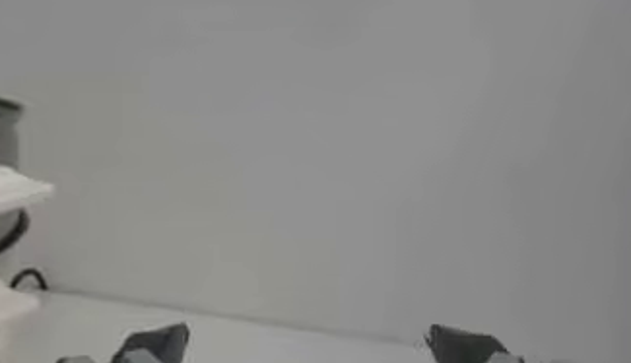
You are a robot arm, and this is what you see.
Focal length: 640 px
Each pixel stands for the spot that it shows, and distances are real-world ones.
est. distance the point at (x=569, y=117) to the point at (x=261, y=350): 33.2 centimeters.
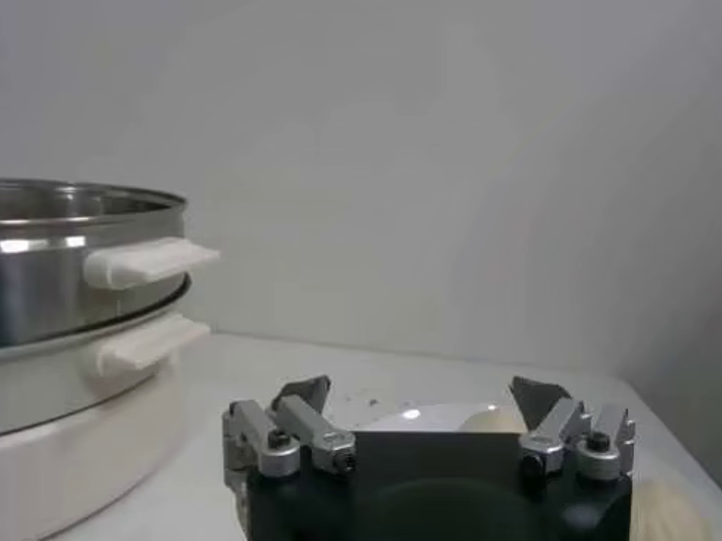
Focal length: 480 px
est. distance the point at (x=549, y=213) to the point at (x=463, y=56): 22.1 centimeters.
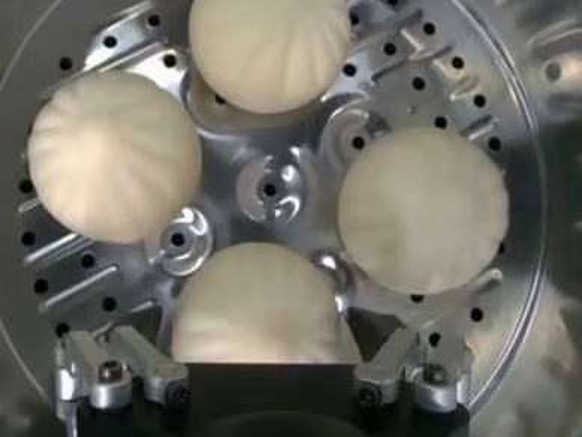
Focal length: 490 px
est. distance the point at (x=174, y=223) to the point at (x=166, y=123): 5.5 centimeters.
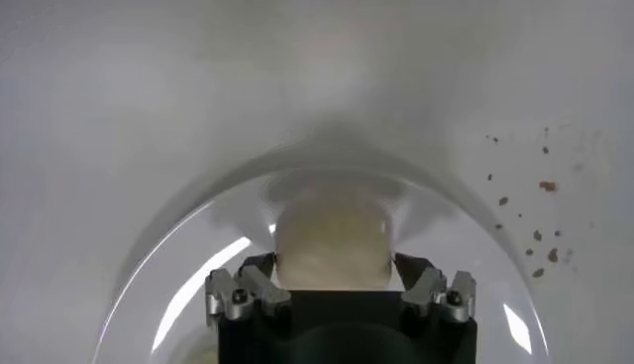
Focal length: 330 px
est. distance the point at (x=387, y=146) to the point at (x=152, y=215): 18.1 centimeters.
